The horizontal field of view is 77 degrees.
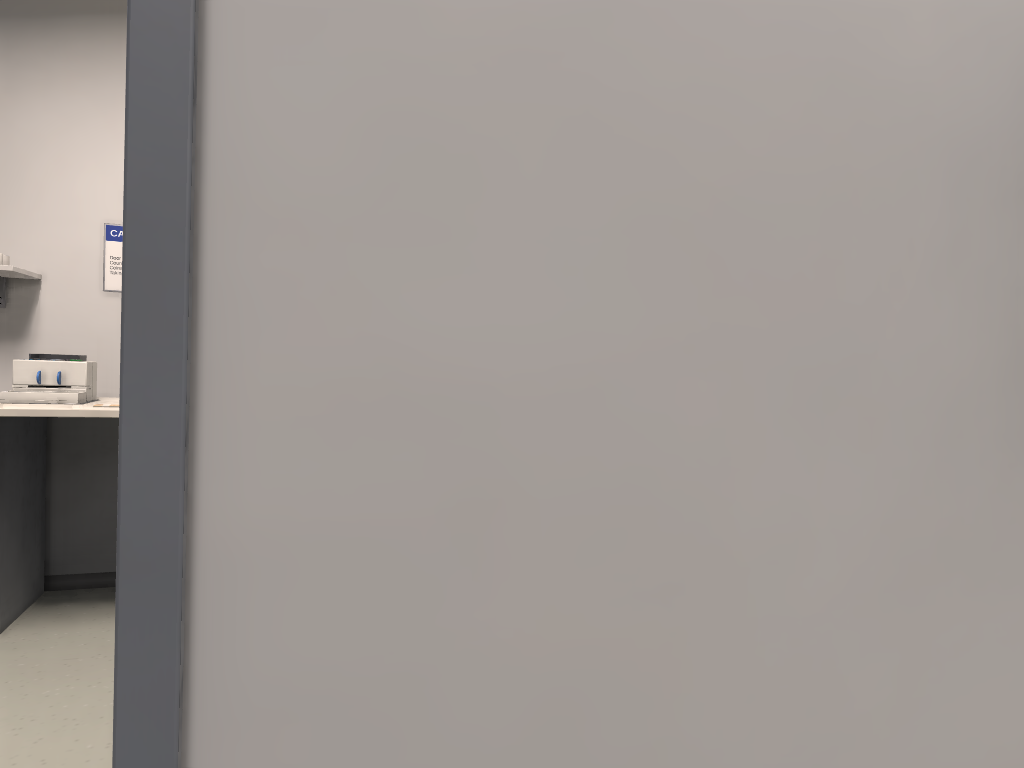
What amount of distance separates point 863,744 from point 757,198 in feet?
1.38

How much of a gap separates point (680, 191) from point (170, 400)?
329 millimetres

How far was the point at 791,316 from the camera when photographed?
459 mm

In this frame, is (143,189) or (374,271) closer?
(143,189)

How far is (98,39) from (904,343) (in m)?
3.65

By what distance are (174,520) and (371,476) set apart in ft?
0.33

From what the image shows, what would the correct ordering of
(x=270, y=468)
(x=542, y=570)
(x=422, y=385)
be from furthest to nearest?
1. (x=542, y=570)
2. (x=422, y=385)
3. (x=270, y=468)

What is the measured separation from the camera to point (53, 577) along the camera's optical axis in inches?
117.58

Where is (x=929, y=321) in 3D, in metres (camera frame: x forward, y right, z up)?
(0.500, 0.323, 0.048)

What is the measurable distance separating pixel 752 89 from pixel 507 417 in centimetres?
28.0

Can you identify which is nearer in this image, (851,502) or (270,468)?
(270,468)

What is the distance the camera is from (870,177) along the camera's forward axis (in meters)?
0.48

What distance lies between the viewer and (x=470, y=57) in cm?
37.8

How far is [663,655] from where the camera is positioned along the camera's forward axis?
43.8 cm

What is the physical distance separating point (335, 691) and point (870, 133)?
0.52m

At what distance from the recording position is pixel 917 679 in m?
0.51

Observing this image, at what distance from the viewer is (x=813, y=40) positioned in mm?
455

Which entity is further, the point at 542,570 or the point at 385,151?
the point at 542,570

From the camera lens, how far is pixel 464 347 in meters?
0.39

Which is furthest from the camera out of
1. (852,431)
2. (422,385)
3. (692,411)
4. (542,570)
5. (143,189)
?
(852,431)

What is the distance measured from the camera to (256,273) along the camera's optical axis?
347 mm

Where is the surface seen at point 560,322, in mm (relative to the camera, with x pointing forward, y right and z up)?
(403, 30, 38)

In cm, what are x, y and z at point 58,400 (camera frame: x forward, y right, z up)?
(256.4, -179.7, -6.5)
